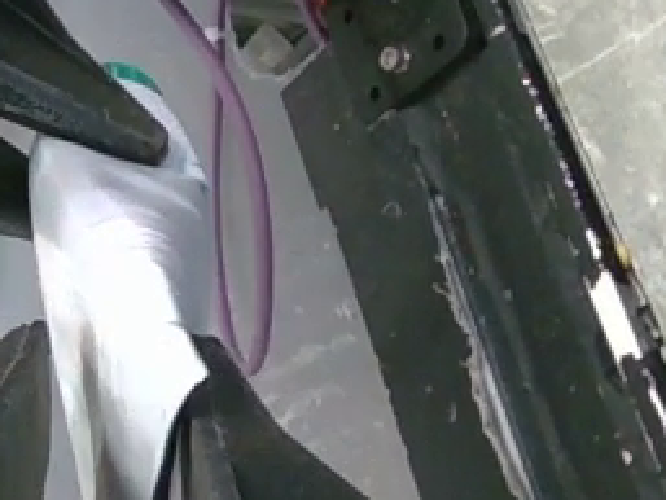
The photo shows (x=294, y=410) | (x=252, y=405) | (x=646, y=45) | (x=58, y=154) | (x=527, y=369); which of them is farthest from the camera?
(x=294, y=410)

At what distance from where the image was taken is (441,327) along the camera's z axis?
1.530 feet

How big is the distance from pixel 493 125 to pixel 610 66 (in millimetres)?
55

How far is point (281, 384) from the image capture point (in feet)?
1.784

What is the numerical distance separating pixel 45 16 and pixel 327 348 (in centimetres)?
33.0

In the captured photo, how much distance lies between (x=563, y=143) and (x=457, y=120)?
52 mm

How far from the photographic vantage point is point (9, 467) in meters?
0.099

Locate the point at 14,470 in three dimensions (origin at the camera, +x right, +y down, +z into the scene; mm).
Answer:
(-30, 21, 103)

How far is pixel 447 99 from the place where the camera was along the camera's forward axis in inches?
18.57

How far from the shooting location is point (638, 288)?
40.9 cm

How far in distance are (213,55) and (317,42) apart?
0.239 feet

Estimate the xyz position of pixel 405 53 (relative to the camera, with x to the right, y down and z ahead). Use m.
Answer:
(0.028, -0.082, 0.476)

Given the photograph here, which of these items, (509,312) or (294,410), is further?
(294,410)

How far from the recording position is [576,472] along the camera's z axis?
16.73 inches

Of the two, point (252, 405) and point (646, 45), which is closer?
point (252, 405)

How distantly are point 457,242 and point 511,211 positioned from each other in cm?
2.8

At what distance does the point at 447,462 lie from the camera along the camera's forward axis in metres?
0.464

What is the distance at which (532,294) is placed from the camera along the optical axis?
1.445ft

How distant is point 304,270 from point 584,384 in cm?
15.6

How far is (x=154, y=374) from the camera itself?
12.1 cm

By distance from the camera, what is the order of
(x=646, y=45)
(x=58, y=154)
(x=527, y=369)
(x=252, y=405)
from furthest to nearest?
(x=527, y=369) → (x=646, y=45) → (x=58, y=154) → (x=252, y=405)

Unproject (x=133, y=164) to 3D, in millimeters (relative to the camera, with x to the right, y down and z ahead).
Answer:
(-36, -15, 197)
